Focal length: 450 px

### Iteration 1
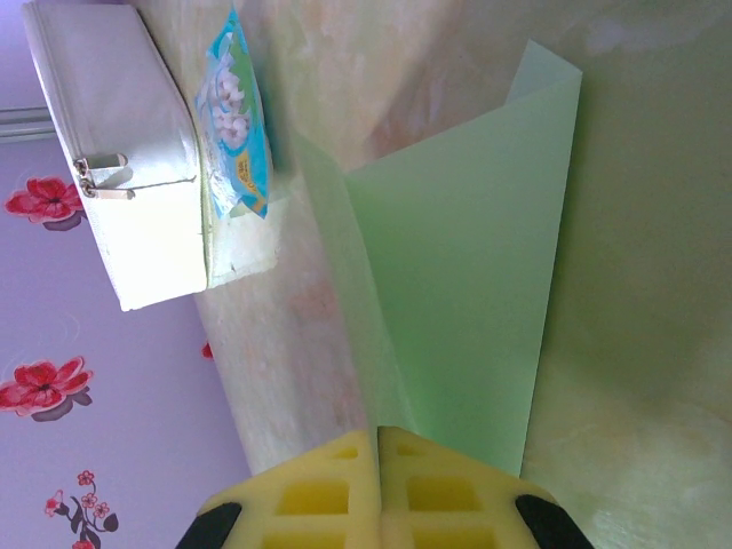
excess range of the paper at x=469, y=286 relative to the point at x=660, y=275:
3.3cm
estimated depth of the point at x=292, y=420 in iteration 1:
35.1cm

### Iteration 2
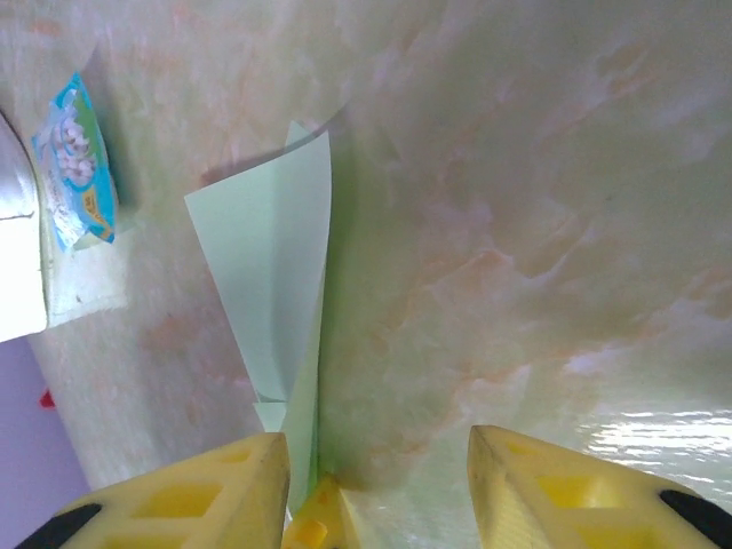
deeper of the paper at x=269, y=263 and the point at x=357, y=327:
The paper at x=269, y=263
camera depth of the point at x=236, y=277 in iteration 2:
20.8cm
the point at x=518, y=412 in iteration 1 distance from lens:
12.2cm
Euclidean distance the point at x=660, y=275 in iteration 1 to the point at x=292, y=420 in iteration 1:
31.4cm
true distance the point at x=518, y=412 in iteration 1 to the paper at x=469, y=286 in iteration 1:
3.9cm
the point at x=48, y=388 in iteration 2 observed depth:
60.7cm
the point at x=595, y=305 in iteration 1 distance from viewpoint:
9.6cm
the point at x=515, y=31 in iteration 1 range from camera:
9.5cm
